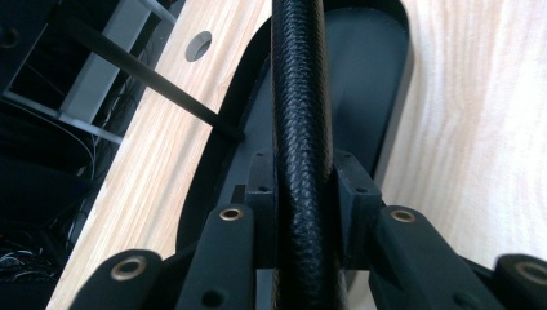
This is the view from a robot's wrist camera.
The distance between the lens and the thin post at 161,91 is 20cm.
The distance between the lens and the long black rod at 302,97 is 10cm.
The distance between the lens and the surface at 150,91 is 41cm.
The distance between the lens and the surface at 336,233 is 9cm.
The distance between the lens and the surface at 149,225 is 31cm.
